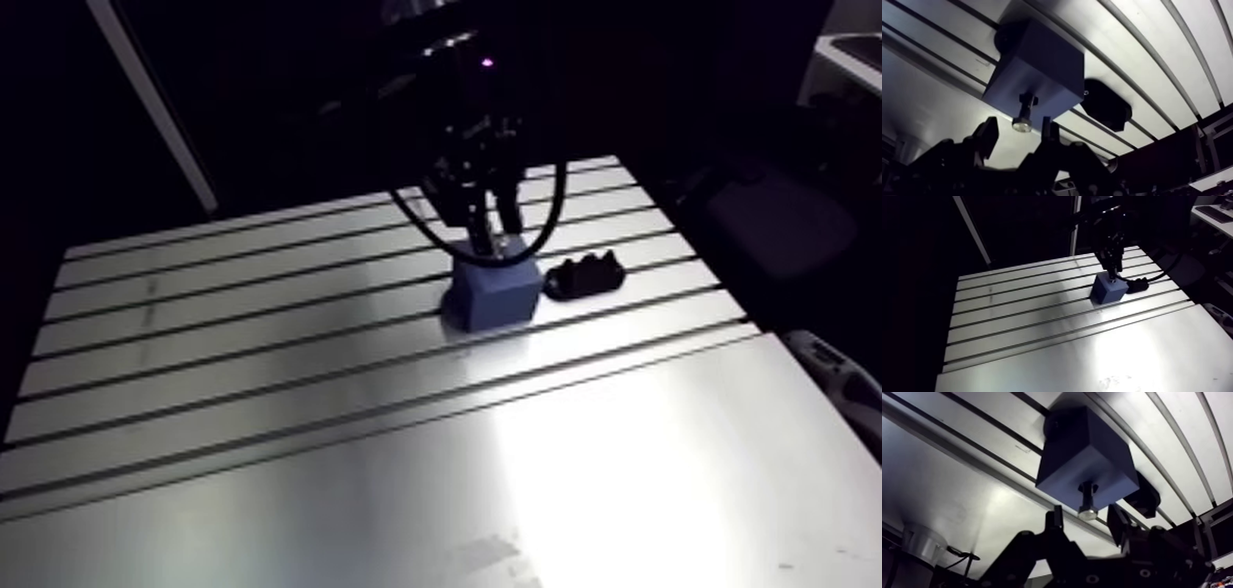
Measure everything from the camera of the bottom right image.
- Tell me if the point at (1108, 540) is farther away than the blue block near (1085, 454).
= yes
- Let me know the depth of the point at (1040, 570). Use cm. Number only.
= 62.2
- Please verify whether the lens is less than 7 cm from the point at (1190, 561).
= no
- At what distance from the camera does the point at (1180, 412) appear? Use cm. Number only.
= 17.8
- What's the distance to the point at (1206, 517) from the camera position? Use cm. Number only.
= 189.3
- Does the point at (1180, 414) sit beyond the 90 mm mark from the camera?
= yes
